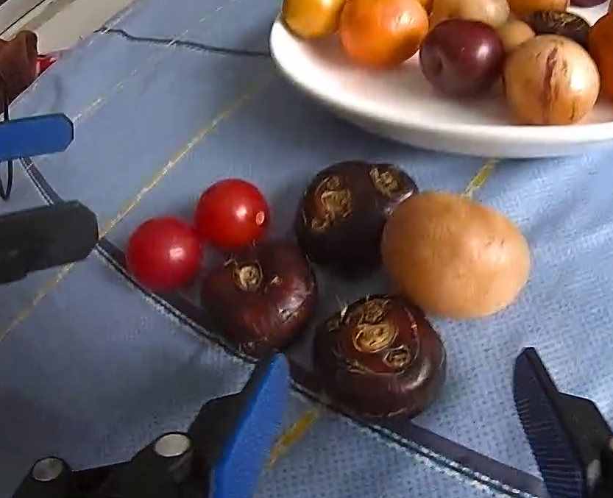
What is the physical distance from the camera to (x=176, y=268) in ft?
0.56

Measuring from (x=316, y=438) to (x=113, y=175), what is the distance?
0.669 feet

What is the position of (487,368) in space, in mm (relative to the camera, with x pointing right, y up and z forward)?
(56, -39, 132)

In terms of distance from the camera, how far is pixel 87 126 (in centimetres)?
31.8

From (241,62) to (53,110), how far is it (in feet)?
0.66

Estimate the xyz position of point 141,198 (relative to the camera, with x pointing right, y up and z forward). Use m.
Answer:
(-0.091, 0.026, 0.236)

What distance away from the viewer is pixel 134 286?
0.20 metres

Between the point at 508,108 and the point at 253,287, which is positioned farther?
the point at 508,108

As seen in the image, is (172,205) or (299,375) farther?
(172,205)

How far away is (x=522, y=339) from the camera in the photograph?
0.13 m

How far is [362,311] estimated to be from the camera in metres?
0.14

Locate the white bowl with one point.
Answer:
[474,123]

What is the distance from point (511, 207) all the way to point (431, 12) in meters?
0.14

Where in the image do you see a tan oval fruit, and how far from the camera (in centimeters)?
[455, 254], 11.8 centimeters

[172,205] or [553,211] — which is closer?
[553,211]

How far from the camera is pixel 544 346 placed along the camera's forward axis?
130 mm

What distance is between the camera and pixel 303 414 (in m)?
0.14

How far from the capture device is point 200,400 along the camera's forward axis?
0.498 ft

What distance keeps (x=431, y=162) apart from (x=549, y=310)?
0.276 feet
